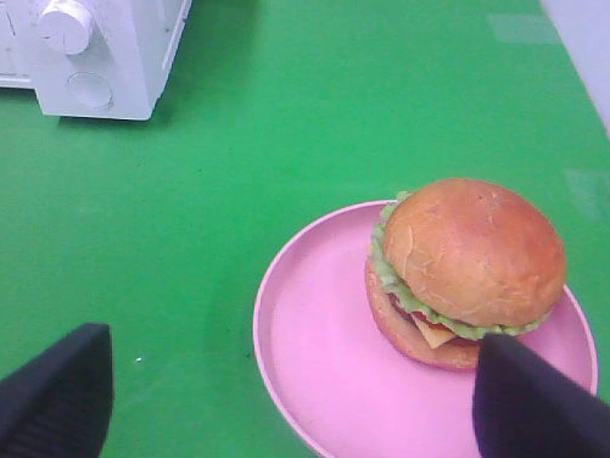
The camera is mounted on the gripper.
Operator: What is the depth value of the pink plate at x=325, y=381 (cm)? Return JSON.
Robot: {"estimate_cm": 37.4}
Operator: Estimate how far the burger at x=470, y=268 lies from the pink plate at x=325, y=381 in the physical scene. Answer in cm. Return JSON.
Robot: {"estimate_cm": 11.4}
Operator: What is the distance between the camera and the burger at x=470, y=268 (cm)? Return JSON.
Robot: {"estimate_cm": 32.9}
Operator: Is the distance from the camera to pixel x=358, y=378 smaller than the distance from the camera to pixel x=287, y=9? Return JSON.
Robot: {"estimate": true}
Operator: I want to know how far pixel x=595, y=422 is from the camera. Answer in cm. Return JSON.
Robot: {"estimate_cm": 8.7}
